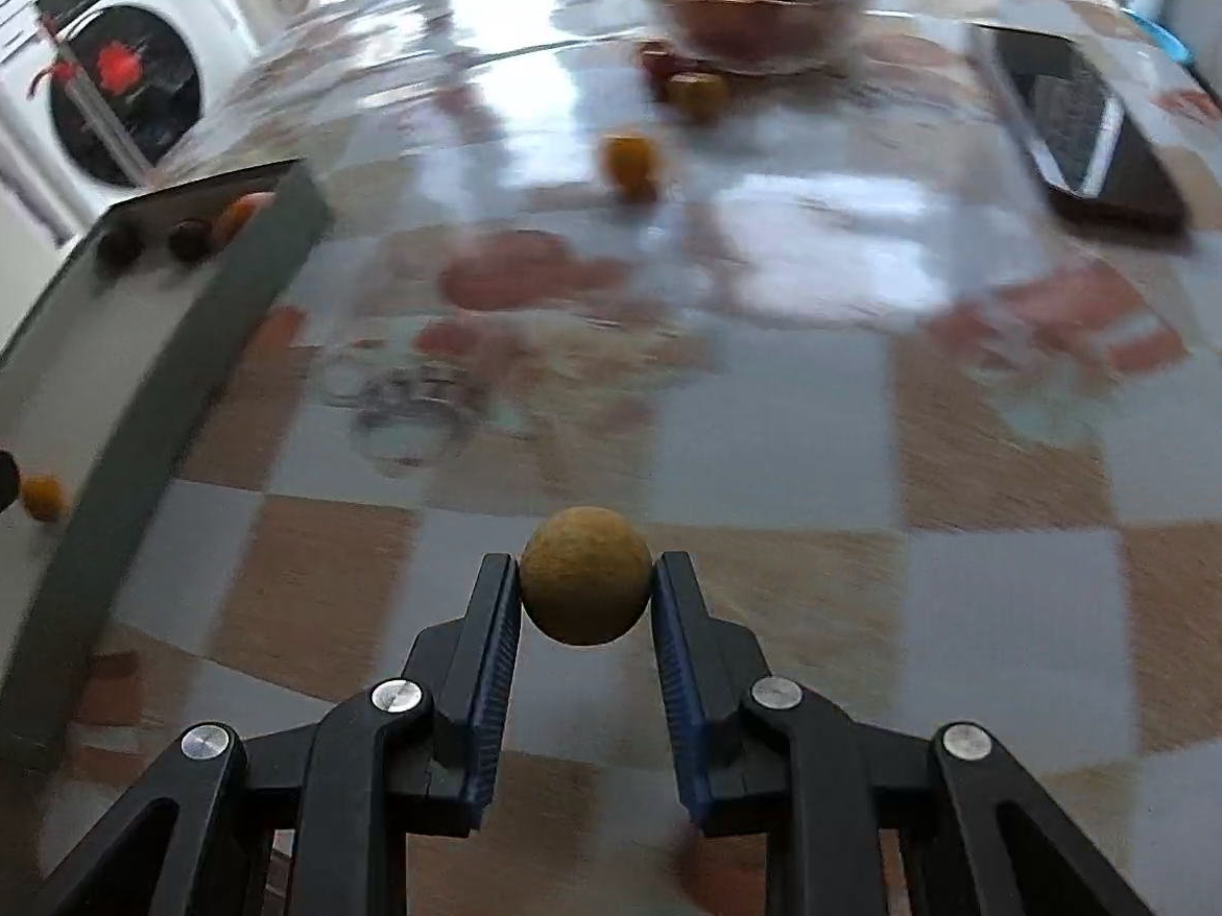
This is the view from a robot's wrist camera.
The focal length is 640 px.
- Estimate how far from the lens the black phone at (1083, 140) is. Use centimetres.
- Approximately 19.3 cm.
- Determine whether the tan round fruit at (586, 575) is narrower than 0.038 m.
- yes
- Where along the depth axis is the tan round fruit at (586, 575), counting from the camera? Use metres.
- It's 0.108 m away.
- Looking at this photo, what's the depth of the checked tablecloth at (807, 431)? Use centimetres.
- About 16.7 cm.
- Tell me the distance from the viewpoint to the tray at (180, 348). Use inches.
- 8.4 in or so.
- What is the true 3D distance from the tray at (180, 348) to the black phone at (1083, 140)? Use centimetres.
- Looks like 38.2 cm.
